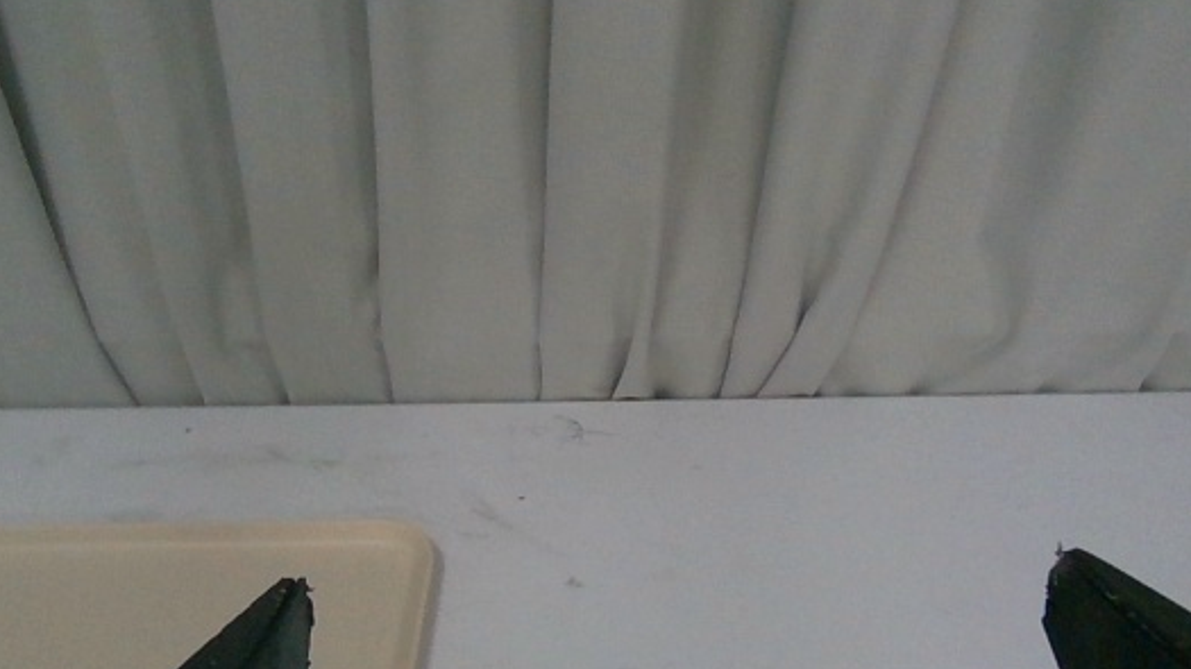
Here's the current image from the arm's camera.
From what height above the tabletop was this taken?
33.6 centimeters
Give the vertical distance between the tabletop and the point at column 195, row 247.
13.0 centimeters
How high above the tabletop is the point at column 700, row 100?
21.0 centimeters
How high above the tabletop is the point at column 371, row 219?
14.4 centimeters
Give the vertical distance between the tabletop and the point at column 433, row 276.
10.6 centimeters
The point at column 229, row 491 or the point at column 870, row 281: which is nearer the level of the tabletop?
the point at column 229, row 491
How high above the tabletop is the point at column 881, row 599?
0.0 centimeters
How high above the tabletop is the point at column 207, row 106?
21.2 centimeters
